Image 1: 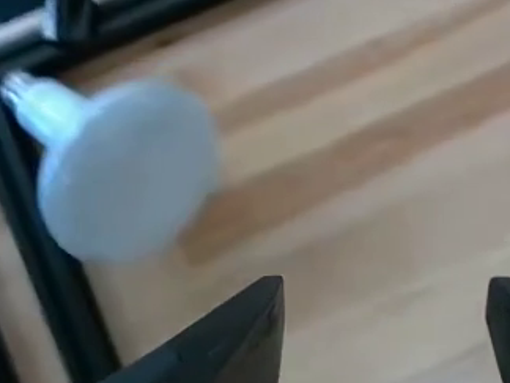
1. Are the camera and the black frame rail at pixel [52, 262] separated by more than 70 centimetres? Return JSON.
{"estimate": false}
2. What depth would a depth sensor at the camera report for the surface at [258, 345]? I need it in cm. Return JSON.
{"estimate_cm": 8.3}
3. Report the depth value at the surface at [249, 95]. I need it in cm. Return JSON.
{"estimate_cm": 30.6}
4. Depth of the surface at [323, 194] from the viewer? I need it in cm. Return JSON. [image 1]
{"estimate_cm": 29.1}
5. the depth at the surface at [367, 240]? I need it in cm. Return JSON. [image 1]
{"estimate_cm": 28.3}
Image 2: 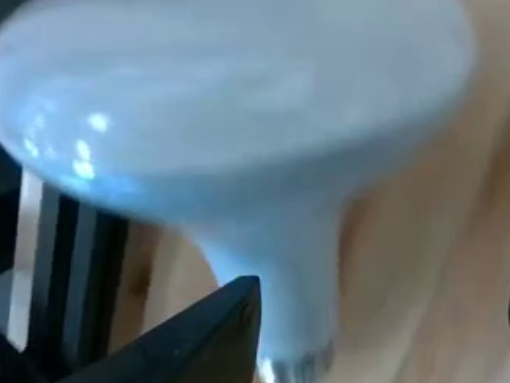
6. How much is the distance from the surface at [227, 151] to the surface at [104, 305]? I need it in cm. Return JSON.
{"estimate_cm": 9.4}
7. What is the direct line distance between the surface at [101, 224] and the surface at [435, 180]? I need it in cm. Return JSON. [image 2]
{"estimate_cm": 10.3}
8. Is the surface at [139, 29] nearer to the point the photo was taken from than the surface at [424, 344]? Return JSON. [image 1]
{"estimate": false}
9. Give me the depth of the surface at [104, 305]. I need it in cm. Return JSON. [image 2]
{"estimate_cm": 18.1}
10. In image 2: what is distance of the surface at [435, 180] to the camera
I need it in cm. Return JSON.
{"estimate_cm": 14.4}
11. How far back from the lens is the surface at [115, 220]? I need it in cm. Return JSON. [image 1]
{"estimate_cm": 25.2}
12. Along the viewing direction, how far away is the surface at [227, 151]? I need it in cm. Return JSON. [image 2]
{"estimate_cm": 11.2}
